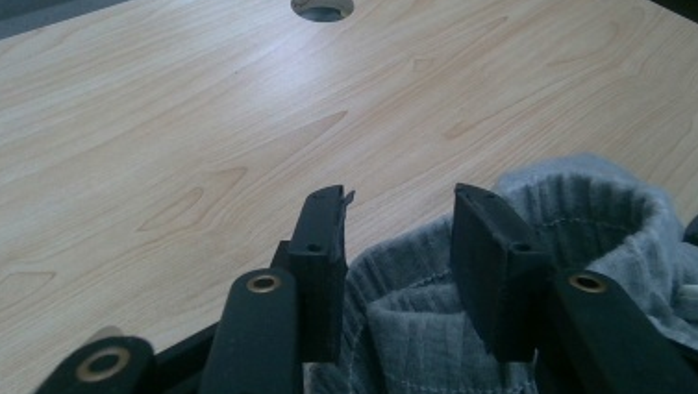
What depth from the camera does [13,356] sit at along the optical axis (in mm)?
163

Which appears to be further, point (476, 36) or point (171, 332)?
point (476, 36)

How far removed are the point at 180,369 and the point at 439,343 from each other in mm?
63

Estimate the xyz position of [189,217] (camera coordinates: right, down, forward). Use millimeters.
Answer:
(-79, 10, 203)

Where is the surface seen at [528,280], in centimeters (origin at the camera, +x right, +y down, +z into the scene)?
(3.4, 1.6, 7.4)

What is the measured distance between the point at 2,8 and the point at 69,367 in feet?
5.46

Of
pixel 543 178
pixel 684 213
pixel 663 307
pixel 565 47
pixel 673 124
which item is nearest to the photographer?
pixel 663 307

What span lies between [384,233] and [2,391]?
167 mm

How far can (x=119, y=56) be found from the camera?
0.27m

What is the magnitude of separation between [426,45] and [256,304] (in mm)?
273

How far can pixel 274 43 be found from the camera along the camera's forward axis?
0.28 m

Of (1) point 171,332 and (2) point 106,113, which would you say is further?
(2) point 106,113

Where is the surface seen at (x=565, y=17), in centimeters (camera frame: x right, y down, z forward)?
(18.1, -15.0, 32.8)

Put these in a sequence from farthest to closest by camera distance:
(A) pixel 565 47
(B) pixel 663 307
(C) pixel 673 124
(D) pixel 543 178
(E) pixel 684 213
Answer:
1. (A) pixel 565 47
2. (C) pixel 673 124
3. (E) pixel 684 213
4. (D) pixel 543 178
5. (B) pixel 663 307

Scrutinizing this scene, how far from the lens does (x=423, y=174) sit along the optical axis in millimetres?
226

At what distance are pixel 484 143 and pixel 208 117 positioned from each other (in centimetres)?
16.7

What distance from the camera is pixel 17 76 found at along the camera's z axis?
251 millimetres

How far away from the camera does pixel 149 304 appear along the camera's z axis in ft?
0.58

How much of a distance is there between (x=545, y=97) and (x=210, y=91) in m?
0.22

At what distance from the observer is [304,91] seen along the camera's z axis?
0.849 feet

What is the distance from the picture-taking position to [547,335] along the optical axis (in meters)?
0.07

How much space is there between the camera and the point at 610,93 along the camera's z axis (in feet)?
0.91

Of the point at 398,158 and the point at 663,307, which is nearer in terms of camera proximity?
the point at 663,307
